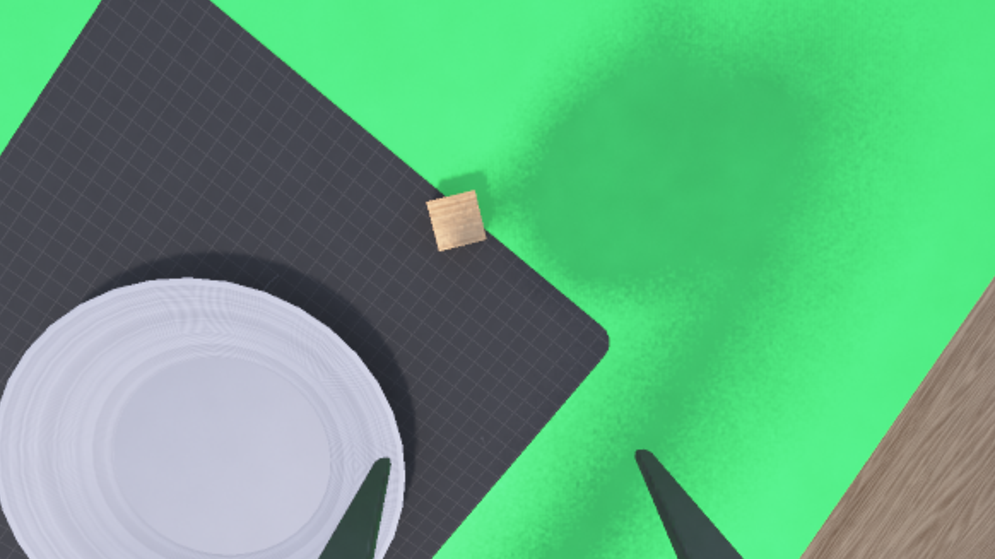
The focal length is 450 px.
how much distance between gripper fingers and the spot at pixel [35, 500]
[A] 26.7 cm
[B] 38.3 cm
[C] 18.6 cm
A
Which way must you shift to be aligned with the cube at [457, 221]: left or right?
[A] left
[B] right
A
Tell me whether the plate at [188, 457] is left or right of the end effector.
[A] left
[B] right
A
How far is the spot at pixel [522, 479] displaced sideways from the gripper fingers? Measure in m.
0.018 m right
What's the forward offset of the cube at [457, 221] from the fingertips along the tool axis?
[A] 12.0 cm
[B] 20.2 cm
A
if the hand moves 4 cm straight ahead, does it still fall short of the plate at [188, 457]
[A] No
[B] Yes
B
